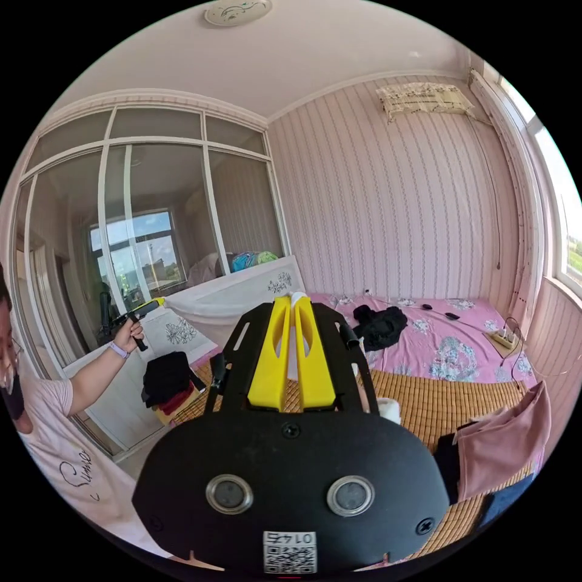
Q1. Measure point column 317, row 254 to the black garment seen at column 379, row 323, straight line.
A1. About 108.4 cm

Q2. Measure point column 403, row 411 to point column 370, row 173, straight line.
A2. About 175.3 cm

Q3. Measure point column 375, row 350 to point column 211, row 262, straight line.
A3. About 135.8 cm

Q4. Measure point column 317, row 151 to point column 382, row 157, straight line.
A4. About 65.9 cm

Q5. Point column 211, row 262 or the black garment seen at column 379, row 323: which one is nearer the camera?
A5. The black garment seen at column 379, row 323

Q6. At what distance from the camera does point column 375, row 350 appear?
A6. About 89.3 cm

